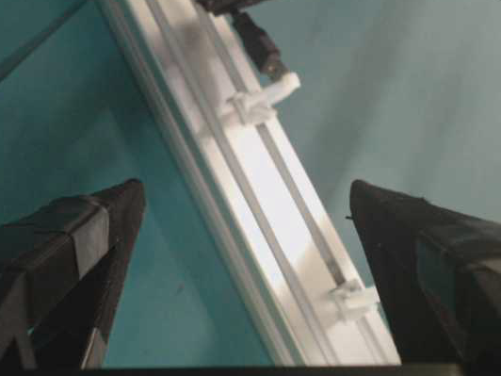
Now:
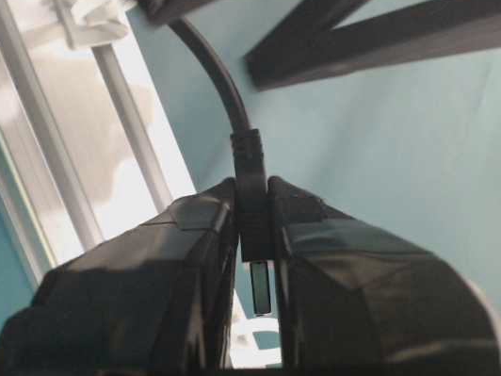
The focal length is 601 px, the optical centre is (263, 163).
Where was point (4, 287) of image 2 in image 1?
[213, 273]
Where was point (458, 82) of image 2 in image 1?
[497, 143]
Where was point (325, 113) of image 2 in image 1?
[398, 168]
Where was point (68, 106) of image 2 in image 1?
[245, 158]
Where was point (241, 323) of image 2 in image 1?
[363, 289]
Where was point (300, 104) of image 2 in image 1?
[380, 161]
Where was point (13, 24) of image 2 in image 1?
[212, 114]
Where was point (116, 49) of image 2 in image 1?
[267, 126]
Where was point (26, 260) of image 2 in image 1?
[227, 253]
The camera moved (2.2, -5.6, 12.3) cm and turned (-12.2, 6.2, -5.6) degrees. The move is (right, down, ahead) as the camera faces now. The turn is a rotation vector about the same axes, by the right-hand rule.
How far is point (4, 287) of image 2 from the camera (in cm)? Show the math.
In image 1: (213, 273)
Lens distortion: small
With the camera's turn undone = (213, 273) rotated by (12.2, -6.2, 5.6) degrees = (143, 136)
Disparity in y = 136 - 287 = -151 px
Pixels from centre = 136 - 163 = -27 px
Depth = (focal length * move down - pixels from centre * move ahead) / disparity = (601 * (-5.6) - (-27) * 12.3) / (-151) = (-3365.6 - (-332.1)) / (-151) = -3033.5 / (-151) = 20.1 cm
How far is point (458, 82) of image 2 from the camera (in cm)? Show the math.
In image 1: (497, 143)
Lens distortion: small
With the camera's turn undone = (497, 143) rotated by (12.2, -6.2, 5.6) degrees = (437, 35)
Disparity in y = 35 - 82 = -47 px
Pixels from centre = 35 - 163 = -128 px
Depth = (focal length * move down - pixels from centre * move ahead) / disparity = (601 * (-5.6) - (-128) * 12.3) / (-47) = (-3365.6 - (-1574.4)) / (-47) = -1791.2 / (-47) = 38.1 cm
